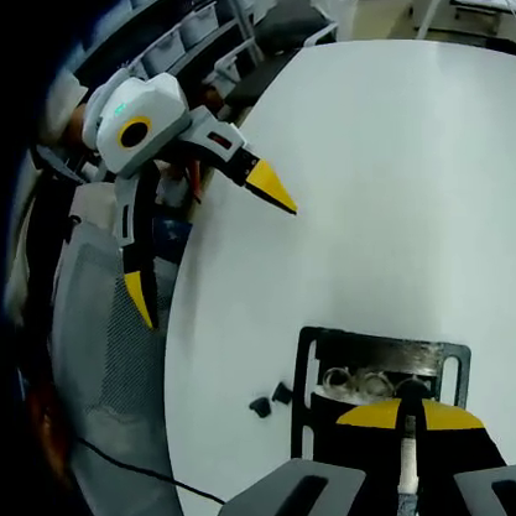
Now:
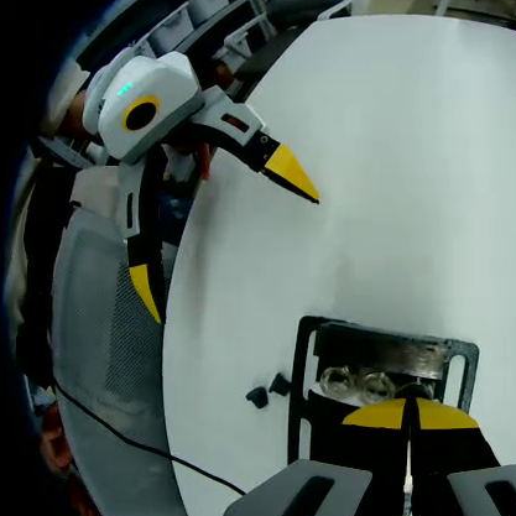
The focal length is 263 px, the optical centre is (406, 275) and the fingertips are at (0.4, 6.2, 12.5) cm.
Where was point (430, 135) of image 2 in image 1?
[410, 153]
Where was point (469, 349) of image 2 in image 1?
[461, 351]
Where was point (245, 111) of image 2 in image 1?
[229, 130]
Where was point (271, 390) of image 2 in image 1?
[273, 399]
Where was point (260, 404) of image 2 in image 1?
[263, 413]
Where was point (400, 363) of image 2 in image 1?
[396, 362]
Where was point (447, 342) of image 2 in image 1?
[439, 344]
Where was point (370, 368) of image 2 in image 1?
[369, 368]
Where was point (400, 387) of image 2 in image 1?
[397, 385]
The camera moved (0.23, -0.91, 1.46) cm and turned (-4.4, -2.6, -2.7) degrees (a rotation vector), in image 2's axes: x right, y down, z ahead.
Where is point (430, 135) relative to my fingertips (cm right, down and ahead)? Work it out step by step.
In image 1: (410, 153)
Lens distortion: too large to triangulate
Depth ≈ 22.4 cm
Right of the camera ≈ 2.3 cm
Down from the camera ≈ -13.3 cm
From the fingertips = (right, down, depth) - fingertips = (2.3, -13.3, 22.4) - (0.4, 6.2, 12.5) = (1.9, -19.5, 9.9) cm
Between the fingers? no
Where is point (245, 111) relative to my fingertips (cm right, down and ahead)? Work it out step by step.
In image 1: (229, 130)
Lens distortion: too large to triangulate
Depth ≈ 13.3 cm
Right of the camera ≈ -11.4 cm
Down from the camera ≈ -11.6 cm
From the fingertips = (right, down, depth) - fingertips = (-11.4, -11.6, 13.3) - (0.4, 6.2, 12.5) = (-11.8, -17.8, 0.8) cm
Between the fingers? no
